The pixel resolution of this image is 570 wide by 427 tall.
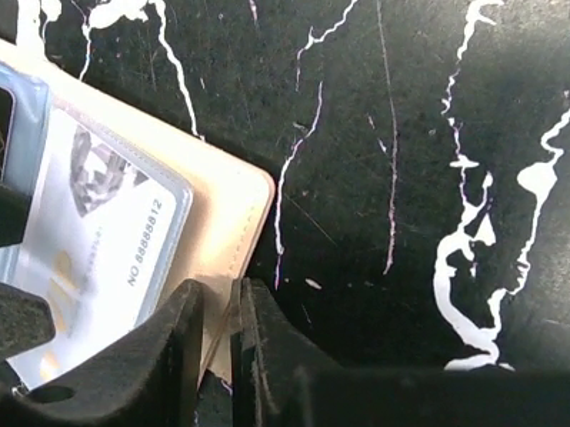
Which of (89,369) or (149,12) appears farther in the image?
(149,12)

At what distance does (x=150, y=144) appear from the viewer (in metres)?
0.147

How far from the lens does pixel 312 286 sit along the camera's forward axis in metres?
0.145

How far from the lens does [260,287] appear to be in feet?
0.434

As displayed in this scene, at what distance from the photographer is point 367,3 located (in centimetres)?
12.5

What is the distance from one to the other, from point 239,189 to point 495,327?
0.068 meters

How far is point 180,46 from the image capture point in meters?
0.144

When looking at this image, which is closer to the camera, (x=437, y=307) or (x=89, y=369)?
(x=89, y=369)

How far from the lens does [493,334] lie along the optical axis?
0.131m

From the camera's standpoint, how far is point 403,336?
0.455ft

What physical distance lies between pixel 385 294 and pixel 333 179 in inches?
1.21

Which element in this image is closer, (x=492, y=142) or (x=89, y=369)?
(x=89, y=369)

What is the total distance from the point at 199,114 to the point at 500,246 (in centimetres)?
7.9

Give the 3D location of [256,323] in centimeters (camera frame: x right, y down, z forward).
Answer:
(-0.5, 2.1, 10.5)

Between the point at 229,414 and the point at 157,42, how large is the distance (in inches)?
4.22

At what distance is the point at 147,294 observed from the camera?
0.476 feet

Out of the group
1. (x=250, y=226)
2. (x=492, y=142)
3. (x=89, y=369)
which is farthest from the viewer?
(x=250, y=226)

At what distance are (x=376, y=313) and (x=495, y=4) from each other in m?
0.073

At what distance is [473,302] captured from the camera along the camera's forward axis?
131mm

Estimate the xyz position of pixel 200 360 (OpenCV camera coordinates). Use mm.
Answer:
(-24, 41, 155)

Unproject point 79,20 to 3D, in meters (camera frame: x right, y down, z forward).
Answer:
(-0.057, -0.054, 0.153)

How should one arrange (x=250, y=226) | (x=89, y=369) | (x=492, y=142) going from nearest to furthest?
1. (x=89, y=369)
2. (x=492, y=142)
3. (x=250, y=226)
